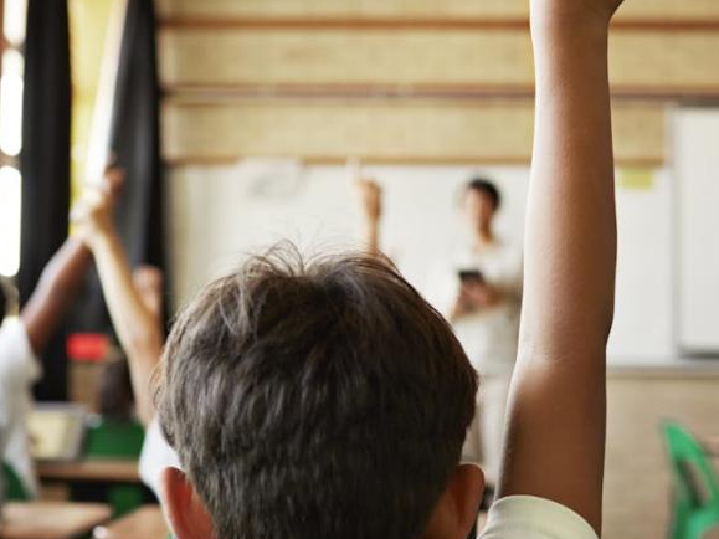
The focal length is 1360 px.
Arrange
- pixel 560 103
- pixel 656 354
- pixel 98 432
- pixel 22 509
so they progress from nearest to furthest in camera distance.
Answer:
pixel 560 103 → pixel 22 509 → pixel 98 432 → pixel 656 354

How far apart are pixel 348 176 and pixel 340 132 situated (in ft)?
0.86

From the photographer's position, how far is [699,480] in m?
7.34

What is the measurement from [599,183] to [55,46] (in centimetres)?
469

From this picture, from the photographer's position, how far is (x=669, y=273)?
7.39 m

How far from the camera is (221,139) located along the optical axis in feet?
24.7

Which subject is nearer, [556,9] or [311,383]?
[311,383]

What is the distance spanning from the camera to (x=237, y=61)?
754 centimetres

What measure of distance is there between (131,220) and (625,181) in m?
2.67

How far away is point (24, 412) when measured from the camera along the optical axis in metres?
3.67

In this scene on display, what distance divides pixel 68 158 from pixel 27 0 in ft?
2.17

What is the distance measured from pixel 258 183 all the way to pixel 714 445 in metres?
2.92

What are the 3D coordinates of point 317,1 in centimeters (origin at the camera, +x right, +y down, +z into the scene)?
(-24, -149, 752)

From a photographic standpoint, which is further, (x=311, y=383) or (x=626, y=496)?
(x=626, y=496)

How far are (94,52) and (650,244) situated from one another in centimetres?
326

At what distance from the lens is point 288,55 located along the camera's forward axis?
24.7 ft

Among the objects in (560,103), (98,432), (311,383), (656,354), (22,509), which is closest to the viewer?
(311,383)

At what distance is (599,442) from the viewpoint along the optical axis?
35.3 inches

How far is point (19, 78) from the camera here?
240 inches

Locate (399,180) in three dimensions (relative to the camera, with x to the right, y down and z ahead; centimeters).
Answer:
(22, -49, 746)

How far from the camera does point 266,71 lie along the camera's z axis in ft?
24.7

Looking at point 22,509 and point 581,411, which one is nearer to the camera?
point 581,411

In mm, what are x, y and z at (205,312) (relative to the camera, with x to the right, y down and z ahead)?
(-95, 26, 833)
